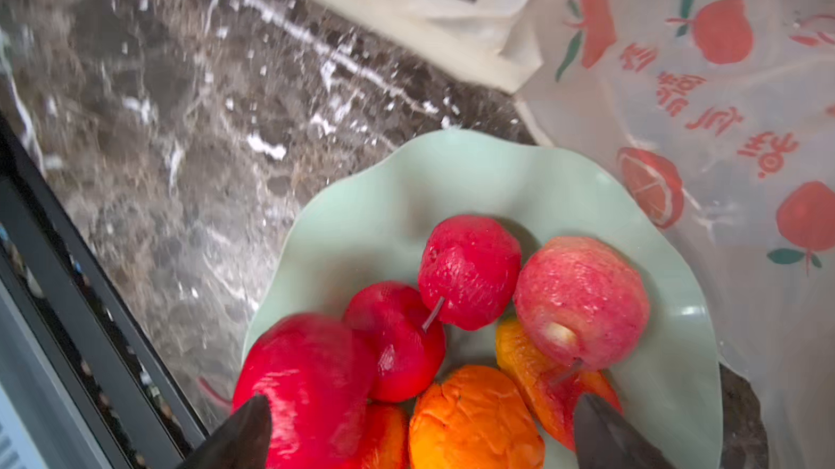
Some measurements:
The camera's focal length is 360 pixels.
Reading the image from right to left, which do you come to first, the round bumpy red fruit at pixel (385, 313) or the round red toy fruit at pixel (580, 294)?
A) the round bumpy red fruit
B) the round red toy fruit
B) the round red toy fruit
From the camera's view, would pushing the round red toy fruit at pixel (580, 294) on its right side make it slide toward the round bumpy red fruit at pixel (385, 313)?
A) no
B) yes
B) yes
